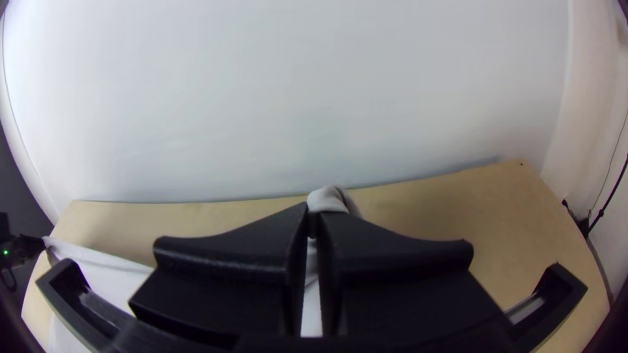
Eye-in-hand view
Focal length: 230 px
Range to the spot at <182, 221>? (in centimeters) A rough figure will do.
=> The depth is 30 centimeters.
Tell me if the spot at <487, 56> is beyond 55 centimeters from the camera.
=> no
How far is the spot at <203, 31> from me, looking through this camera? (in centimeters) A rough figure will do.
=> Close to 22 centimeters.
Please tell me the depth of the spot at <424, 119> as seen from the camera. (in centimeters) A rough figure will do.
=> Roughly 30 centimeters from the viewpoint.
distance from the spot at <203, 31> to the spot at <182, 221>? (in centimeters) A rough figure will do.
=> Somewhere around 28 centimeters.
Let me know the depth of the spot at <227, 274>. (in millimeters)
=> That's 36 millimeters.
